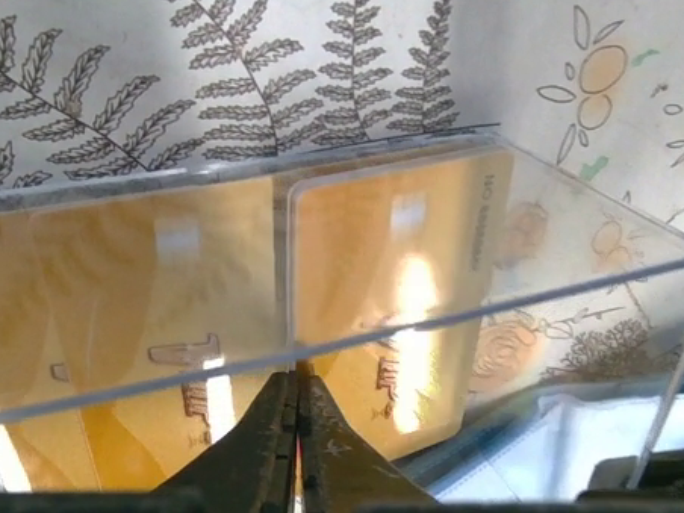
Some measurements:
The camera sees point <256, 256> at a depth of 14.0 cm.
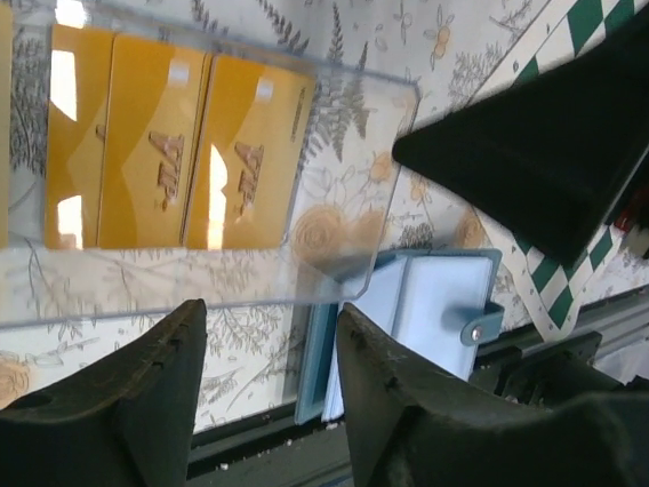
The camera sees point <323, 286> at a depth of 29.8 cm.
